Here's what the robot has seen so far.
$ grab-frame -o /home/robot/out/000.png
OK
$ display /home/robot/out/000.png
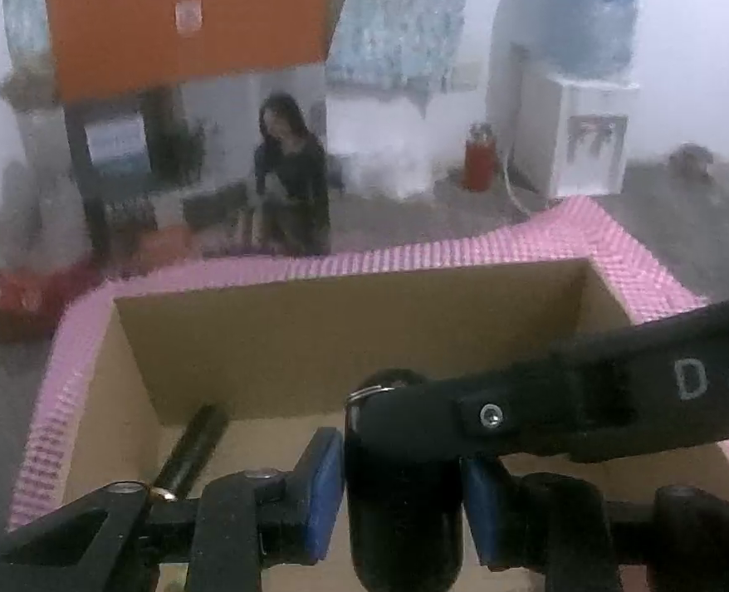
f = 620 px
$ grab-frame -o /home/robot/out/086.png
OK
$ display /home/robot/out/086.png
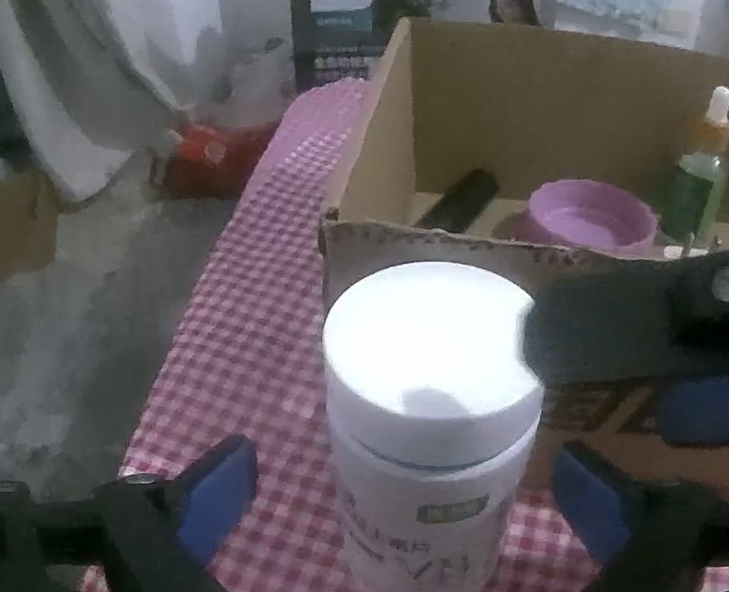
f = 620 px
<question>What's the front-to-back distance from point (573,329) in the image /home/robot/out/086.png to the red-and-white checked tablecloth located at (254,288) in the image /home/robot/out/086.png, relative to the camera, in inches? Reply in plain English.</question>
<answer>The red-and-white checked tablecloth located at (254,288) in the image /home/robot/out/086.png is farther from the camera than point (573,329) in the image /home/robot/out/086.png by 8.5 in.</answer>
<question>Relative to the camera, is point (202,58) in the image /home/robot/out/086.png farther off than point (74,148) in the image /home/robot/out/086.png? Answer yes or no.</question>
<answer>yes</answer>
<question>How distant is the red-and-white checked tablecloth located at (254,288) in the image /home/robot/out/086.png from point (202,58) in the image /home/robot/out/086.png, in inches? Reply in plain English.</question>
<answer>The actual distance between point (202,58) in the image /home/robot/out/086.png and the red-and-white checked tablecloth located at (254,288) in the image /home/robot/out/086.png is close to 50.5 in.</answer>
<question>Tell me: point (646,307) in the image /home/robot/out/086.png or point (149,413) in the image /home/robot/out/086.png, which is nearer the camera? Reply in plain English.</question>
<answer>Depth-wise, of point (646,307) in the image /home/robot/out/086.png and point (149,413) in the image /home/robot/out/086.png, the nearer is point (646,307) in the image /home/robot/out/086.png.</answer>
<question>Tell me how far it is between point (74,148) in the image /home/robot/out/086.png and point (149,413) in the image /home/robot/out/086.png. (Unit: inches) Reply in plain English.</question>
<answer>The actual distance between point (74,148) in the image /home/robot/out/086.png and point (149,413) in the image /home/robot/out/086.png is close to 43.3 in.</answer>
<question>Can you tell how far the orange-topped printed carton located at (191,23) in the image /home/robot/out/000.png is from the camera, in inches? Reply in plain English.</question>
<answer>The orange-topped printed carton located at (191,23) in the image /home/robot/out/000.png lies at roughly 33.2 in from the camera.</answer>
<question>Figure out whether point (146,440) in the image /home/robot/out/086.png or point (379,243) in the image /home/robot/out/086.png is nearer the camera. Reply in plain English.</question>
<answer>When point (379,243) in the image /home/robot/out/086.png and point (146,440) in the image /home/robot/out/086.png are compared by distance to the camera, the closer is point (379,243) in the image /home/robot/out/086.png.</answer>
